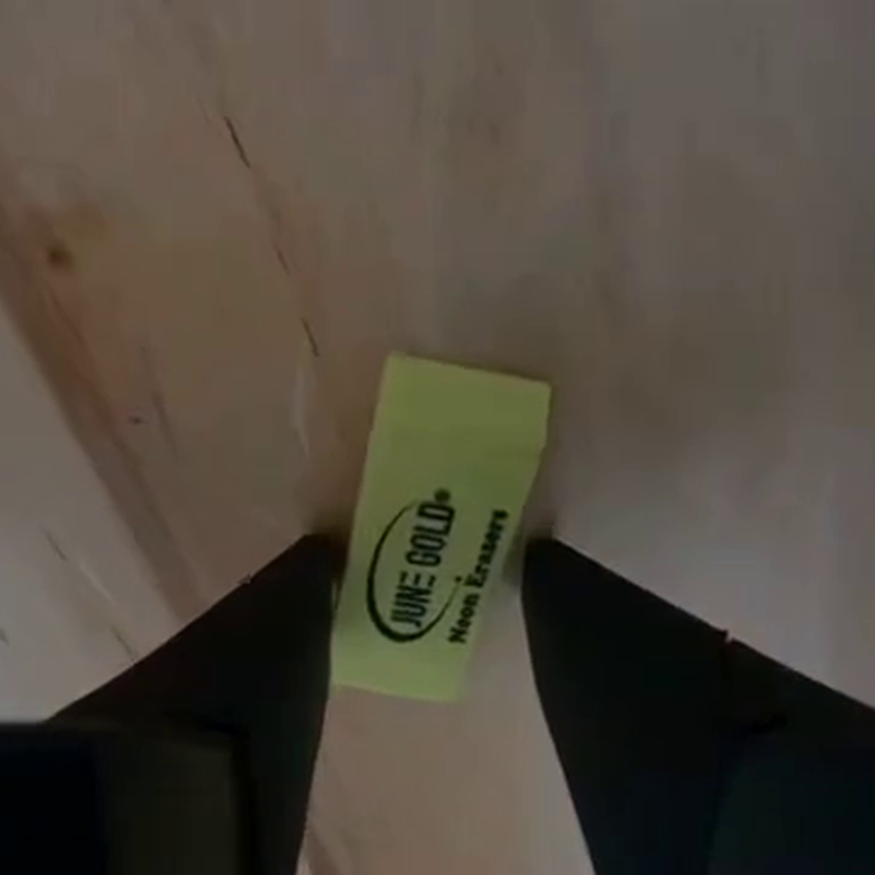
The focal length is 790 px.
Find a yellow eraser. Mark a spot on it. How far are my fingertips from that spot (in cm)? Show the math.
Where the fingertips would meet: at (445, 582), depth: about 11.0 cm
Yellow eraser: at (446, 526), depth: about 10.1 cm
Ahead = object depth - fingertip depth = 10.1 - 11.0 = -0.9 cm
Right of the fingertips: about -0.1 cm
Down from the fingertips: about -0.9 cm
Straight-line distance = sqrt(ahead^2 + right^2 + down^2) = sqrt((-0.9)^2 + (-0.1)^2 + (-0.9)^2) = 1.3 cm
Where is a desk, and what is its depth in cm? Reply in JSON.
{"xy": [27, 290], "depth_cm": 9.3}
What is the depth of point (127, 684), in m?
0.07
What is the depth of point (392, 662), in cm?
11.1
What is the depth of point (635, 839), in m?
0.07
